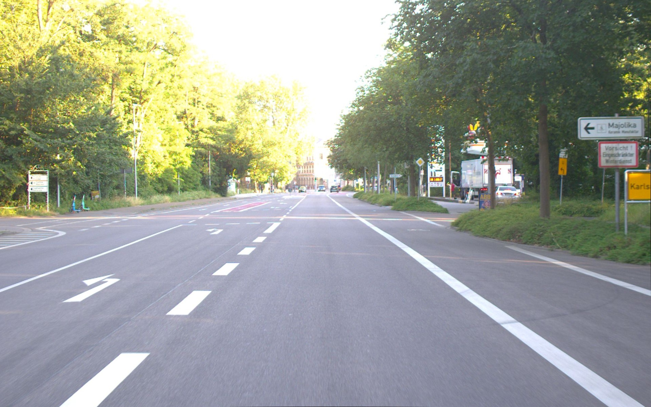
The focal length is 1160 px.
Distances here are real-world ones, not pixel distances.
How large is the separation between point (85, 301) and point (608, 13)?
1803cm

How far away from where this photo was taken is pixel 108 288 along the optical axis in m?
17.6

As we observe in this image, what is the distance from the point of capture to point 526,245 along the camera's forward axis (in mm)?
30328

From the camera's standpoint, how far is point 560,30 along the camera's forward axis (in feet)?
95.8

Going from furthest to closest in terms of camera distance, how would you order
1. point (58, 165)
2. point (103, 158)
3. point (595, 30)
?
point (103, 158)
point (58, 165)
point (595, 30)

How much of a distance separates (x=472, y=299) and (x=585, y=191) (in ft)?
191

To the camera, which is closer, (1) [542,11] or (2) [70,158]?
(1) [542,11]

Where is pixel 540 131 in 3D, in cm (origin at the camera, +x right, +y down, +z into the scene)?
(628, -194, 3364)

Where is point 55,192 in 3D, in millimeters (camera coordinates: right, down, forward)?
(-16465, -418, 71360)

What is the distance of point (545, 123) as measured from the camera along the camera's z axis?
33.7m

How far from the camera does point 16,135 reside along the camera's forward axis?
7312cm

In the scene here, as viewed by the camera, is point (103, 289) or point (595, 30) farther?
point (595, 30)

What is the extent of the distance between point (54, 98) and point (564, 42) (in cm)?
4639

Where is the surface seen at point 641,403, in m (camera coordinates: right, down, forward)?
(2.31, 1.47, 8.45)

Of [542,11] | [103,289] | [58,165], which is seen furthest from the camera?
[58,165]

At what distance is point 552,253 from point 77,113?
4919cm

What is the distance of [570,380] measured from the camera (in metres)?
9.32

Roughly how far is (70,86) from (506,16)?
4049 cm

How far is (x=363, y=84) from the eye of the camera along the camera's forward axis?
7346 centimetres

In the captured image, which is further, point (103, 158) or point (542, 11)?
point (103, 158)

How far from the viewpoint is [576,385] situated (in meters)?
9.05

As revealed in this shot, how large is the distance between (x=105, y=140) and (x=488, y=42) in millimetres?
49602

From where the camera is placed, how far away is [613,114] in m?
29.2
